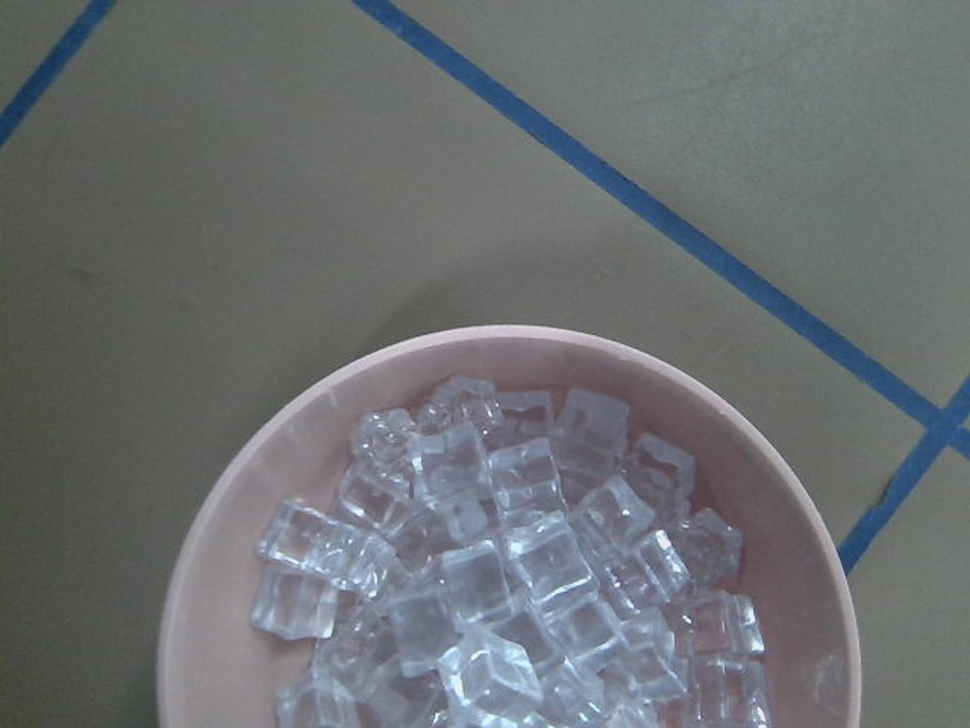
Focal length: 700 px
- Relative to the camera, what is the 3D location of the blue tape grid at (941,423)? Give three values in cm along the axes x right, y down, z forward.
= 19.4, 2.6, 29.8
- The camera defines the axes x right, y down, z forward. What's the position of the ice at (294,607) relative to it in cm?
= -6.9, 8.8, 25.1
